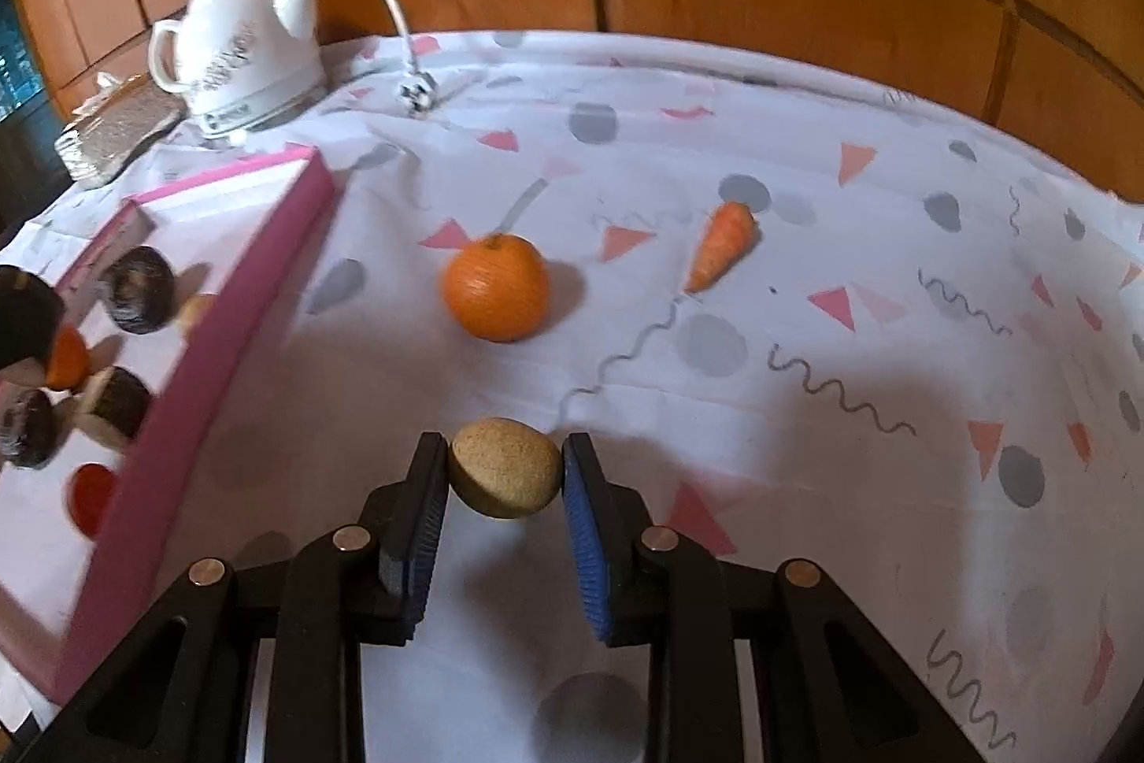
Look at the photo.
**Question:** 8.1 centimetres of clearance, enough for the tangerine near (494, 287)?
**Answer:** yes

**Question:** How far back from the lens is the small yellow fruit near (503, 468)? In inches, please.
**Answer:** 4 inches

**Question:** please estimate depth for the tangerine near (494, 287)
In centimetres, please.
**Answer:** 17 centimetres

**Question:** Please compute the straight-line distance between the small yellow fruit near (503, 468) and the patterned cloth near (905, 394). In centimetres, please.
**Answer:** 17 centimetres

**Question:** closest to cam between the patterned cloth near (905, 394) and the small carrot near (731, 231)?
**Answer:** the patterned cloth

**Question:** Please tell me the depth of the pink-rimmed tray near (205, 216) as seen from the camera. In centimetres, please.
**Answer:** 29 centimetres

